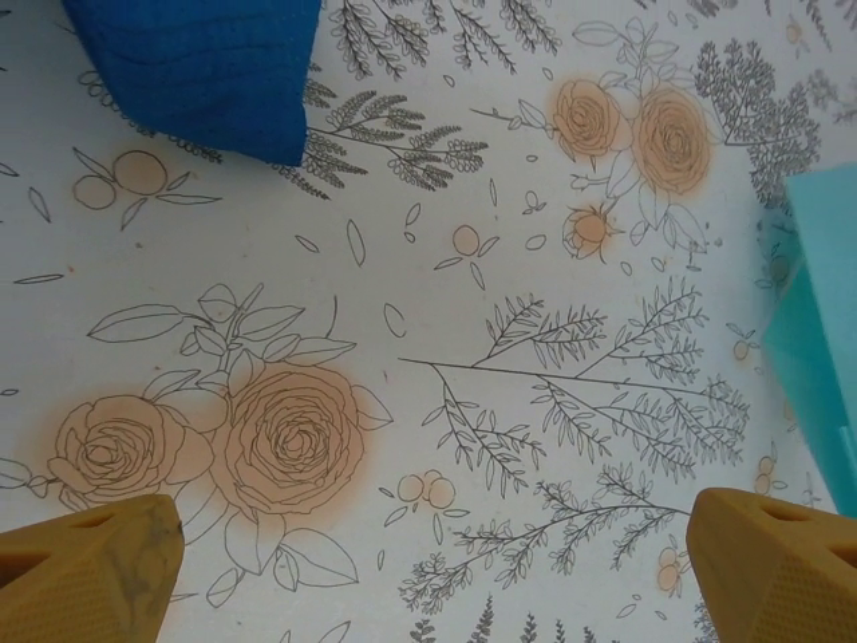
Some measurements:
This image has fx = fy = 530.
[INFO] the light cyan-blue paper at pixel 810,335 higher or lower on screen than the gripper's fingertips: higher
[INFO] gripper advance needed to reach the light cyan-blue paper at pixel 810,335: 11.8 cm
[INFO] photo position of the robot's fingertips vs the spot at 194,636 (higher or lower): higher
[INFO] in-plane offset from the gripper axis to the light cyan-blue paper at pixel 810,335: right: 15.2 cm / down: 2.3 cm
